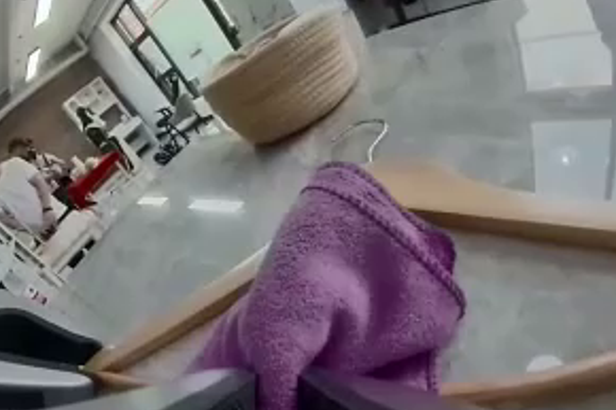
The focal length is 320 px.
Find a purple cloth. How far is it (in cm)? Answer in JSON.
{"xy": [353, 289], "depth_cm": 10.2}
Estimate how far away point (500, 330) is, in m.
0.106
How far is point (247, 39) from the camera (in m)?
3.148
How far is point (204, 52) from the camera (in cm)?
435.1
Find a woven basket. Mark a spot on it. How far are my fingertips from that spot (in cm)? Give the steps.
Where the fingertips would meet: at (260, 360), depth ≈ 10.7 cm
Woven basket: at (298, 71), depth ≈ 30.2 cm
Ahead = object depth - fingertip depth = 30.2 - 10.7 = 19.5 cm
Right of the fingertips ≈ 2.5 cm
Down from the fingertips ≈ -19.2 cm
Straight-line distance = √(ahead² + right² + down²) = √(19.5² + 2.5² + (-19.2)²) = 27.5 cm
